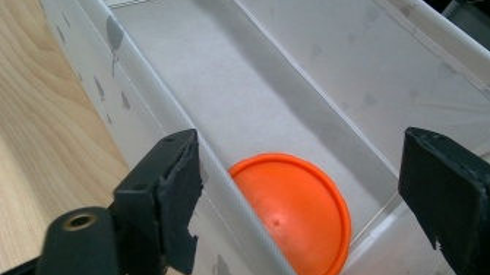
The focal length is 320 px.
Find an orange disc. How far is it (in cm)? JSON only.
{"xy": [297, 218], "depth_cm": 33.5}
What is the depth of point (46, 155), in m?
0.318
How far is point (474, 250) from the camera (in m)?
0.070
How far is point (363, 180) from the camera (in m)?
0.400
